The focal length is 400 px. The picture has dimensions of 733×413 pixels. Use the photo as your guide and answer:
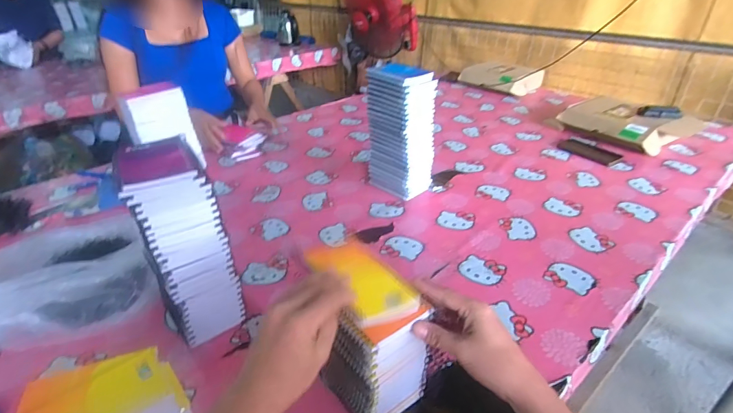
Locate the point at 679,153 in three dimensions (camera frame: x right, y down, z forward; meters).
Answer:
(0.937, -0.159, 1.192)

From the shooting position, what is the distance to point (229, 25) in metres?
1.361

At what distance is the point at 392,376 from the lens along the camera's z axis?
0.468 m

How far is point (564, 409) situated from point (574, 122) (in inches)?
45.01

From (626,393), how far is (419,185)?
1.292 m

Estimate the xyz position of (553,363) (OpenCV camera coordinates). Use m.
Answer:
(0.272, 0.228, 0.579)

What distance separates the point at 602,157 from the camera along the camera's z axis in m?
1.216

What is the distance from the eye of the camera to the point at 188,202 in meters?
0.504

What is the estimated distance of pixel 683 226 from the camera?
0.869m

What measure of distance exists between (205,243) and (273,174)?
585 millimetres

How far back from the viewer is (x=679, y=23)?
1592 mm

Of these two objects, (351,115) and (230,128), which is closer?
(230,128)

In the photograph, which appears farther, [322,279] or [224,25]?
[224,25]

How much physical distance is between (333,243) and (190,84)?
0.882 m

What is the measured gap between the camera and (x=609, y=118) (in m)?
1.248

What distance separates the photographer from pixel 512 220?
890 millimetres

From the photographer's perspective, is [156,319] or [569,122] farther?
[569,122]

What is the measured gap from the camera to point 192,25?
126.1cm

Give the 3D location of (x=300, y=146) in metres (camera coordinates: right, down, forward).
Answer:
(-0.213, -0.193, 1.280)

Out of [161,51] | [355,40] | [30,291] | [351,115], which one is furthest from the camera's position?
[355,40]

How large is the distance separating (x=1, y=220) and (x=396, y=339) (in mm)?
987

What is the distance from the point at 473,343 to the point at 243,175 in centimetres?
87.5

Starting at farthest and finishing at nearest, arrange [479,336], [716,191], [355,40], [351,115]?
1. [355,40]
2. [351,115]
3. [716,191]
4. [479,336]
